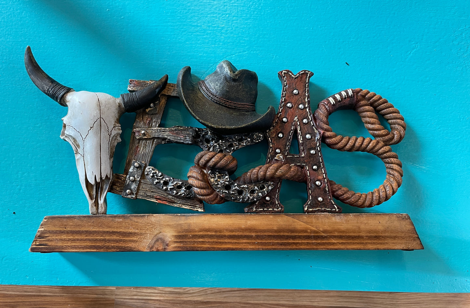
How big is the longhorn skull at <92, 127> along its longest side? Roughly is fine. 14 cm.
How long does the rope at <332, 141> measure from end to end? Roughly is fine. 17 cm.
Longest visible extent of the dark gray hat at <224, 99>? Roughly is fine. 8 cm.
